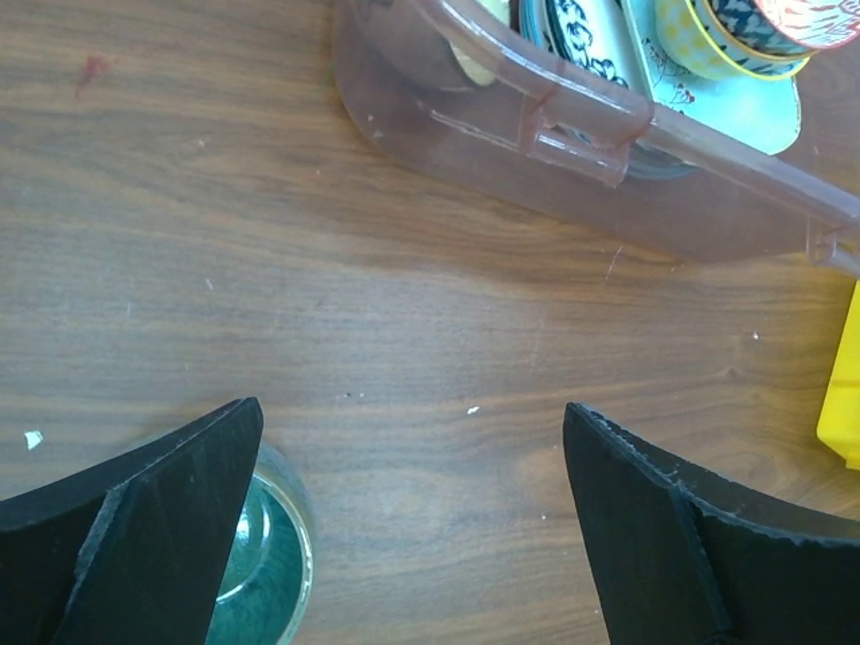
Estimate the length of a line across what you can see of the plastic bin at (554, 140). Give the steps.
Physical size ≈ 29.3 cm
Opposite edges: (335, 29), (774, 253)
Size in the image = √((774 − 335)² + (253 − 29)²) = 493 px
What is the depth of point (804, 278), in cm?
47.9
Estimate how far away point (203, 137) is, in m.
0.289
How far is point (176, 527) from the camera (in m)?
0.099
